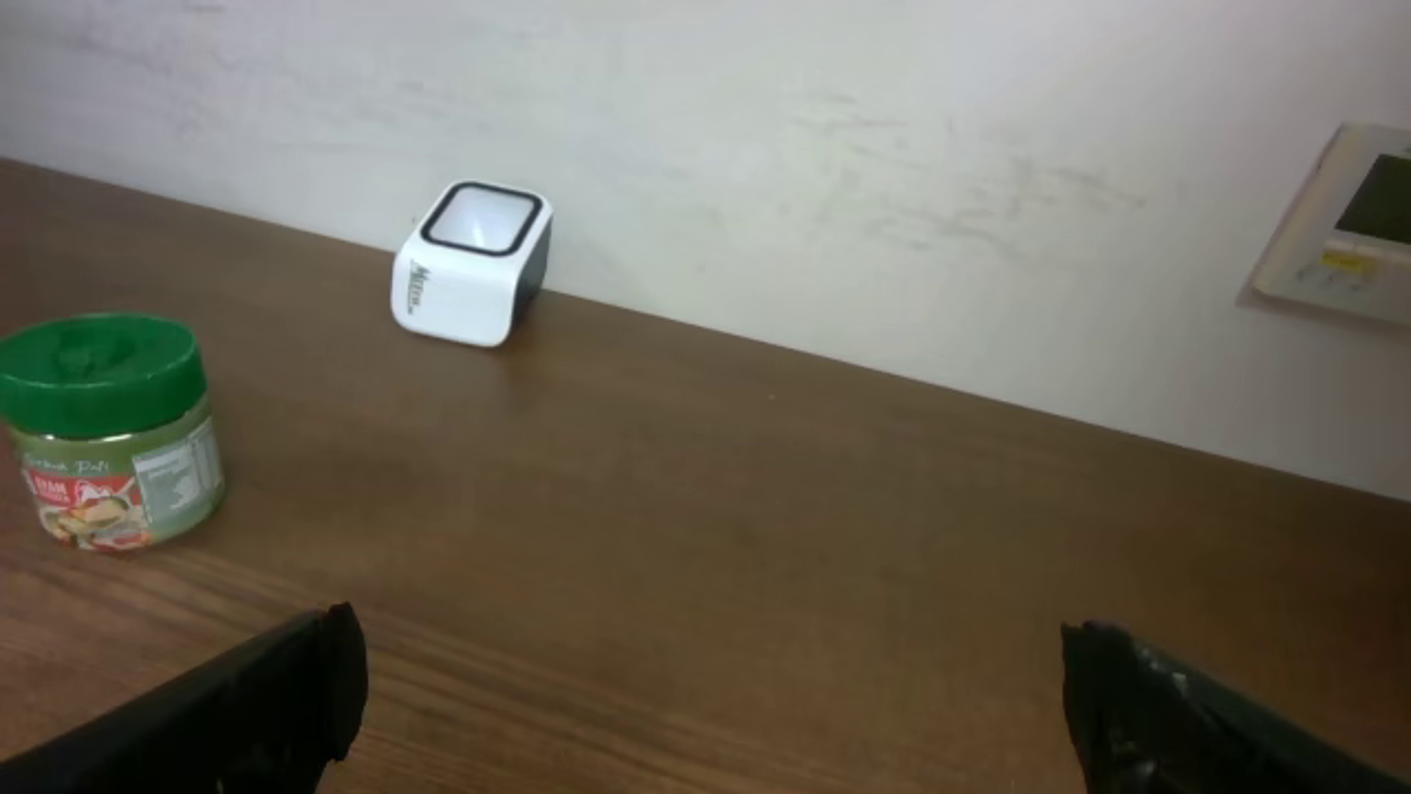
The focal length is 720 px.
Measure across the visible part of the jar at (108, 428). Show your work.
Physical size ≈ 9.9 cm
Opposite edges: (88, 317), (130, 547)
Apparent size = √((130 - 88)² + (547 - 317)²) = 234 px
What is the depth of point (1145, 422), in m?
0.61
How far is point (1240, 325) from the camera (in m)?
0.56
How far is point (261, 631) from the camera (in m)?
0.29
